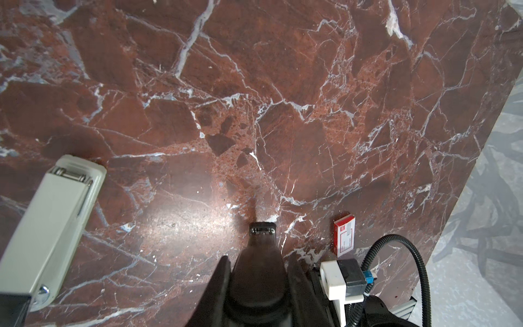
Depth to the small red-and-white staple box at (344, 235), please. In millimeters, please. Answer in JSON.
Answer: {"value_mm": 328}
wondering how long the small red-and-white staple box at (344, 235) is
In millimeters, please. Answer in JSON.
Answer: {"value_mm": 74}
